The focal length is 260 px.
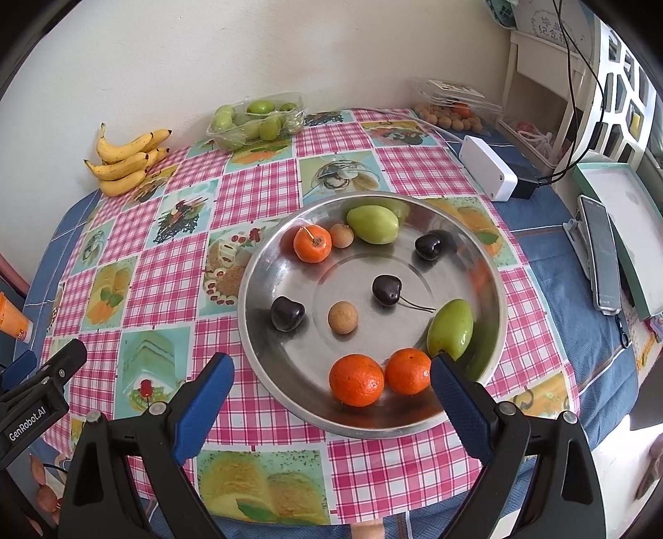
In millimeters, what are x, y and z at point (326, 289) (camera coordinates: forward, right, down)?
(240, -4, 4)

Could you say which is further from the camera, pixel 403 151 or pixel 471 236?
pixel 403 151

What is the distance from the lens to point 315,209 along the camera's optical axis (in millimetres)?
253

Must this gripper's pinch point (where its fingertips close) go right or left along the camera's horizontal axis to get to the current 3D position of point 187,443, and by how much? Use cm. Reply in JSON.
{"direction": "left", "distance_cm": 4.6}

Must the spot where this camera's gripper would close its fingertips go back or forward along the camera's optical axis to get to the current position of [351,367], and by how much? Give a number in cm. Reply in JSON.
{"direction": "forward", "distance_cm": 3.9}

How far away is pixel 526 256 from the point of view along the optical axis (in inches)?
9.37

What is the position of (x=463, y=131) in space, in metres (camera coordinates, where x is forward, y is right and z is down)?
(0.392, 0.268, -0.310)

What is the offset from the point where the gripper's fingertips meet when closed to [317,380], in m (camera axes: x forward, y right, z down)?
(0.068, -0.011, 0.041)

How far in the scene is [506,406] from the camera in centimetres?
6.4

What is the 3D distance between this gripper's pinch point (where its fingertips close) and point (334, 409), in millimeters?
70

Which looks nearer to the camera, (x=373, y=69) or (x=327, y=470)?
(x=327, y=470)

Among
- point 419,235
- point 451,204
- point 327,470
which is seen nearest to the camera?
point 327,470

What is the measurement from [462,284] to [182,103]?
0.615 meters

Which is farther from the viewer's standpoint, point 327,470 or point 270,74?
point 270,74

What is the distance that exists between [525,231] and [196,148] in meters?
0.623

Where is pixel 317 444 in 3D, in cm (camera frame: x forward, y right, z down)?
(16.9, -1.0, 12.3)

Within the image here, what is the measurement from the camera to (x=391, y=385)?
0.172 metres

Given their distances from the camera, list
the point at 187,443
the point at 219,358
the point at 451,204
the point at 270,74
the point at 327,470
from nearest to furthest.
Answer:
the point at 187,443
the point at 219,358
the point at 327,470
the point at 451,204
the point at 270,74

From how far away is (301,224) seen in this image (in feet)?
0.827

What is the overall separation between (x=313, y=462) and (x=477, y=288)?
20.7 cm

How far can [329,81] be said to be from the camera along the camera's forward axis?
0.403 meters

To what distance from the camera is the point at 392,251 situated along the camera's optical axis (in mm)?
255

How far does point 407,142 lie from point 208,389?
427mm

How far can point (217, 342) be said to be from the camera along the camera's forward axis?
221mm

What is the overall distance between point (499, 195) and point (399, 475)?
341 mm

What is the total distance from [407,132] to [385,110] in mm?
120

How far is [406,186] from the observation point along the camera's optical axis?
0.307m
